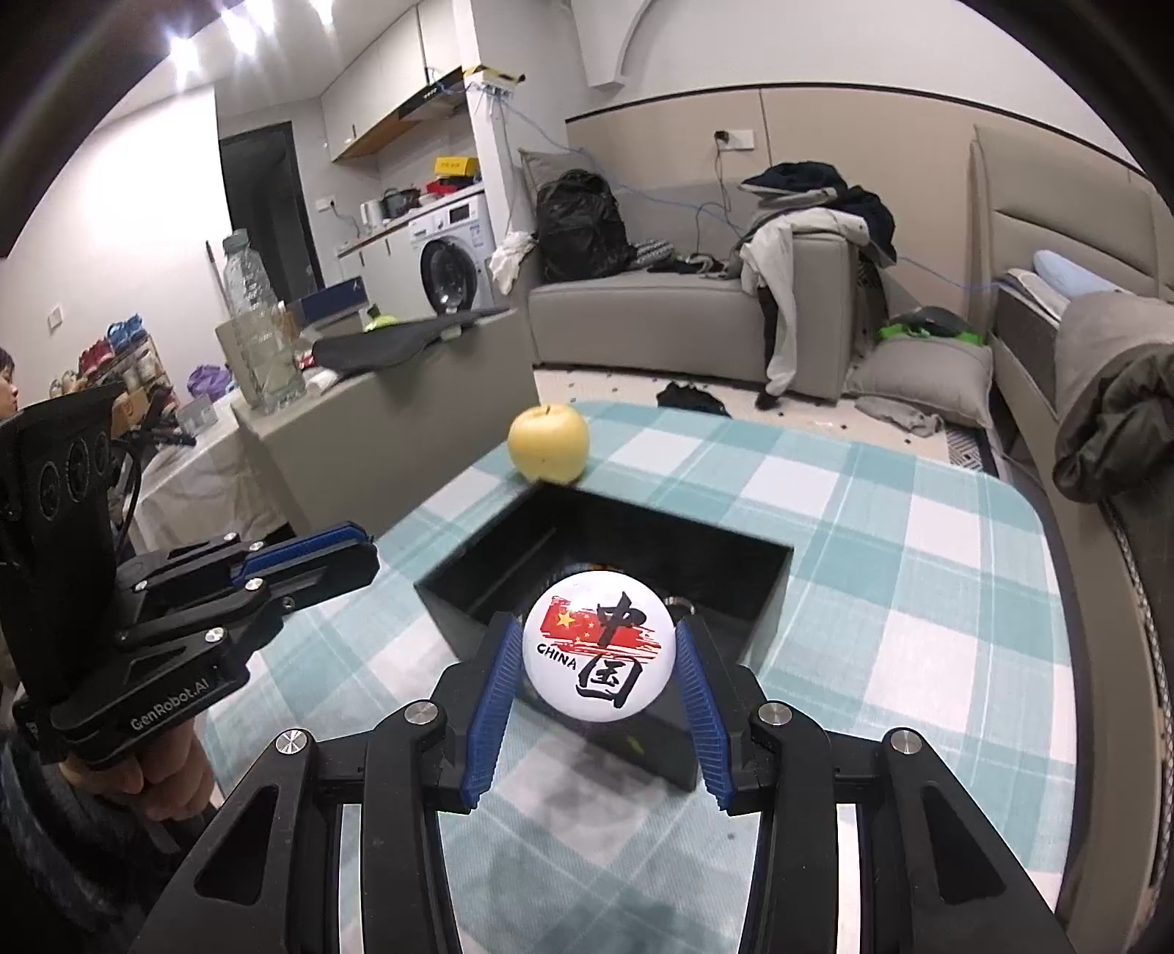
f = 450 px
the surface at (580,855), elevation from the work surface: 0 mm
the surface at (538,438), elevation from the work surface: 57 mm
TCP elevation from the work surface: 124 mm
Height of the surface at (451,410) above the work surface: 47 mm
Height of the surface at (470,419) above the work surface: 25 mm
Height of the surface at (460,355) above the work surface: 102 mm
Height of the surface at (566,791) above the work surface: 0 mm
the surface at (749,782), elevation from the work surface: 152 mm
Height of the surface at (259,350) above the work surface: 198 mm
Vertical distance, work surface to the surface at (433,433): 34 mm
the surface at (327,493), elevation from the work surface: 39 mm
